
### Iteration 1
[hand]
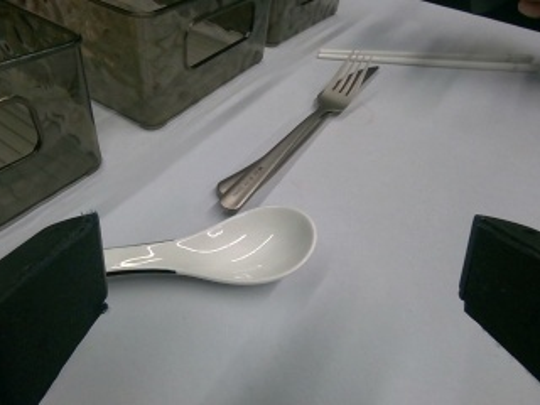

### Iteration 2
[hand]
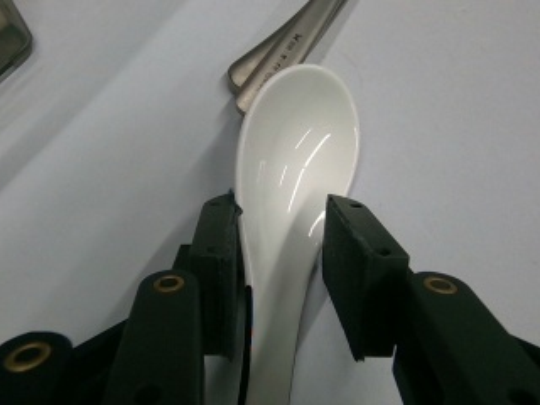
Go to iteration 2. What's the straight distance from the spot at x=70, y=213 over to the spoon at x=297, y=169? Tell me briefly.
Estimated: 7.2 cm.

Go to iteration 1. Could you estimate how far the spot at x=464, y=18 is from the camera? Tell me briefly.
That's 49.5 cm.

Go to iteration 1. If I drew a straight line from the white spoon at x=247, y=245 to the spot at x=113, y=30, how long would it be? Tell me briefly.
approx 14.5 cm

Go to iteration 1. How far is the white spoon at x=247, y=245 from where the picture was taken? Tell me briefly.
It's 19.4 cm away.

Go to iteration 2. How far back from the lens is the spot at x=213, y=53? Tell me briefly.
14.0 cm or so.

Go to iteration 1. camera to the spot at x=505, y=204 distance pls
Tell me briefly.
Close to 25.0 cm.

